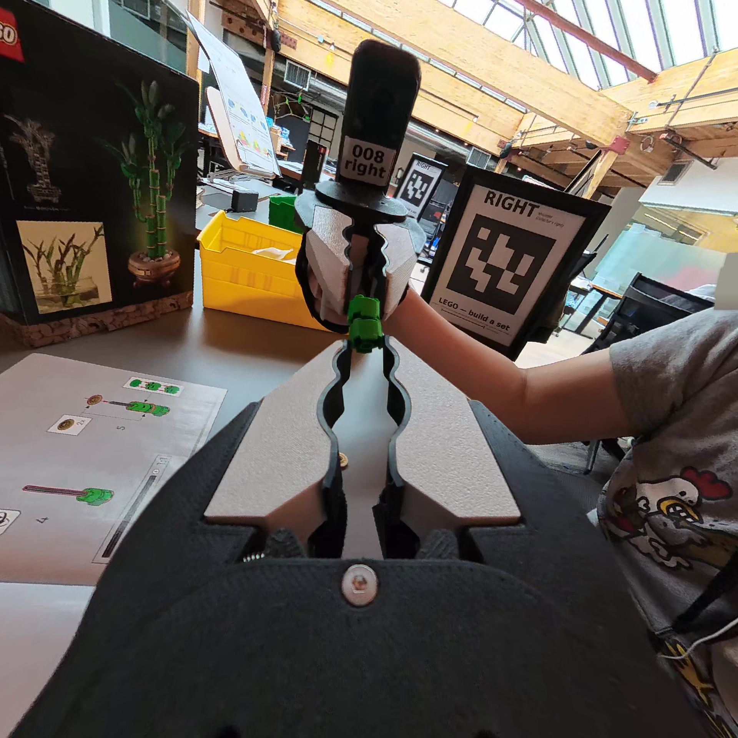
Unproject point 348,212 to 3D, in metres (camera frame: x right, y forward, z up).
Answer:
(-0.015, 0.221, 0.112)

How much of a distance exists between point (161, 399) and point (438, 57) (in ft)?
21.633

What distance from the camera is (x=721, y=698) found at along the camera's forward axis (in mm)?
238

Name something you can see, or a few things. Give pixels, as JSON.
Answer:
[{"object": "tan disc", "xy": [342, 459]}]

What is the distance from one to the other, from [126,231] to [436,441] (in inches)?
15.97

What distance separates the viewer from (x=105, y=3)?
440.0 centimetres

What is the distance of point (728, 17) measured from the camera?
3.845m

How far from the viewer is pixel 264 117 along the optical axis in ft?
4.209

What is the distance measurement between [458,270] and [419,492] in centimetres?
64.7

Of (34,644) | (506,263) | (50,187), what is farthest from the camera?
(506,263)

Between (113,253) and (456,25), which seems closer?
(113,253)

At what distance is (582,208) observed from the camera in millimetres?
517

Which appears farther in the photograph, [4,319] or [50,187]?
[4,319]

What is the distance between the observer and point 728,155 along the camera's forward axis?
480.4 cm

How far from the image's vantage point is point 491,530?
6.2 centimetres

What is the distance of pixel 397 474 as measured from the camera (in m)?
0.072

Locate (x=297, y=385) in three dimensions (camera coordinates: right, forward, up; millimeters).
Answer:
(-24, 102, -6)
